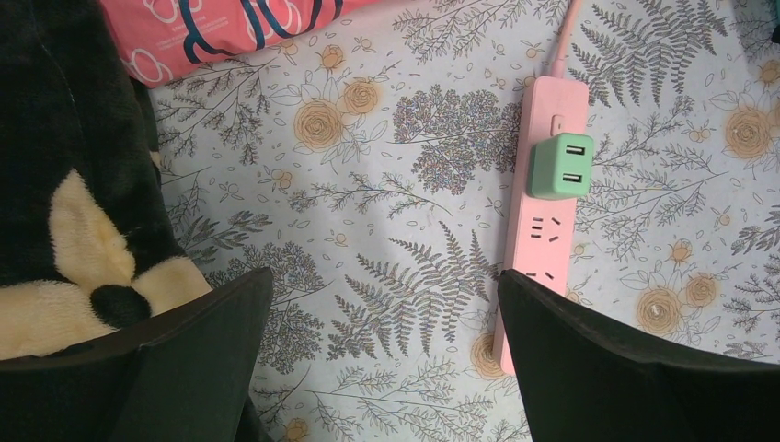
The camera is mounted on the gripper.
Question: Seen from the wrist camera, should the robot steer its gripper right or left to retreat from the teal plug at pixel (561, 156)?
Answer: left

Question: Is the teal plug less or more of a hazard to an arm working on the right side of the view than to one on the left?
Answer: more

Question: Using screen coordinates where y increases downward, is the dy needed to move a cursor from the teal plug to the pink power strip negative or positive?
Answer: positive

